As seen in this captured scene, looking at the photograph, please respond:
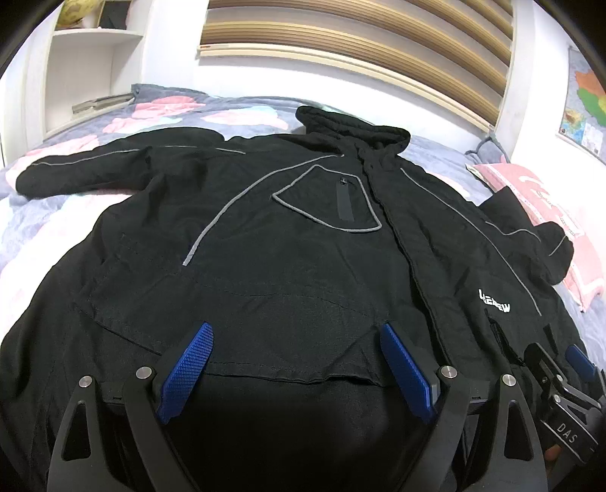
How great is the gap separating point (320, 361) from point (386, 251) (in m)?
0.12

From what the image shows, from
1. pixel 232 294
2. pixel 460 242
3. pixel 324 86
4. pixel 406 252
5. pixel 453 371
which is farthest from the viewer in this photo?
pixel 324 86

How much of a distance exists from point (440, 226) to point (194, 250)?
276 millimetres

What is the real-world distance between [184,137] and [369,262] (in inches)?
11.69

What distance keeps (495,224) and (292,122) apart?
0.58 meters

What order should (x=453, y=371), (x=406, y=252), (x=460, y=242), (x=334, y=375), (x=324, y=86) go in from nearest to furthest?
1. (x=453, y=371)
2. (x=334, y=375)
3. (x=406, y=252)
4. (x=460, y=242)
5. (x=324, y=86)

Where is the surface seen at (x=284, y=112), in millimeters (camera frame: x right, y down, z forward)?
(-46, -487, 679)

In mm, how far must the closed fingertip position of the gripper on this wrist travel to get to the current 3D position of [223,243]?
71

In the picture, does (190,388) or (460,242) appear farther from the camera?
(460,242)

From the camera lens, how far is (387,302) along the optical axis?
0.14 meters

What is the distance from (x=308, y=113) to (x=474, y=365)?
0.53 metres

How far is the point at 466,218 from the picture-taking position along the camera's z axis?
29.3cm

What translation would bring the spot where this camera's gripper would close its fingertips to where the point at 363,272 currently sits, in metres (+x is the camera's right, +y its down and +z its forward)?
(0.046, -0.023, 0.027)

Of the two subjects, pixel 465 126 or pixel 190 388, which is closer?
pixel 190 388

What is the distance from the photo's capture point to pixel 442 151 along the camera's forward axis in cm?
76.4

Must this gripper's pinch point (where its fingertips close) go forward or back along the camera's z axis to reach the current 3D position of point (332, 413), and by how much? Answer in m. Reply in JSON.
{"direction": "back", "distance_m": 0.044}

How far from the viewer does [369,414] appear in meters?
0.09

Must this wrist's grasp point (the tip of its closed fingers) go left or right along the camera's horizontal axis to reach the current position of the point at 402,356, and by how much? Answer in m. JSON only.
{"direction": "right", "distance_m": 0.044}

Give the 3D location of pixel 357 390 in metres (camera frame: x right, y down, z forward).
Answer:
(0.028, 0.063, 0.095)

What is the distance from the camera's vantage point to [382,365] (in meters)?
0.10

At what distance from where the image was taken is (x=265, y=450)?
71 mm

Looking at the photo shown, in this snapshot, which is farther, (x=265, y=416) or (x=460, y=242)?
(x=460, y=242)

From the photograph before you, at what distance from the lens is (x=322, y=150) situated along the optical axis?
0.38 meters

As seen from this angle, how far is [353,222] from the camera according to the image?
0.685 feet

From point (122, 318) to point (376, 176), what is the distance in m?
0.35

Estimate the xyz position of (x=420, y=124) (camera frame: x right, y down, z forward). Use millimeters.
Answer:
(539, -585, 807)

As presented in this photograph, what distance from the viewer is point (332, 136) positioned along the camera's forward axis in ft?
1.41
